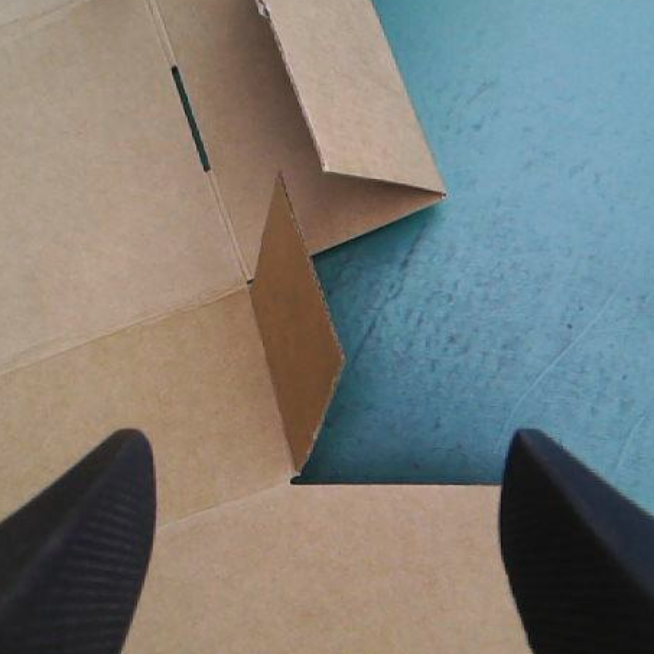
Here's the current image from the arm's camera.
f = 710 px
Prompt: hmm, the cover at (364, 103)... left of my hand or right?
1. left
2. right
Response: 2. right

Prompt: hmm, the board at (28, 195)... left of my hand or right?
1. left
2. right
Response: 1. left

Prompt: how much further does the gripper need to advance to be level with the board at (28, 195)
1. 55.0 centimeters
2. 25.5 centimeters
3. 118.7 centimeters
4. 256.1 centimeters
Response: 2. 25.5 centimeters

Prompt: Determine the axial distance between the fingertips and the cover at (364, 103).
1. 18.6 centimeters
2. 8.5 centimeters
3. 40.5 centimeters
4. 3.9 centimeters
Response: 1. 18.6 centimeters

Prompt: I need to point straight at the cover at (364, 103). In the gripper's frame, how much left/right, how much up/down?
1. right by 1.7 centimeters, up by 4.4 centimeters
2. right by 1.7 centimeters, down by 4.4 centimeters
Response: 1. right by 1.7 centimeters, up by 4.4 centimeters

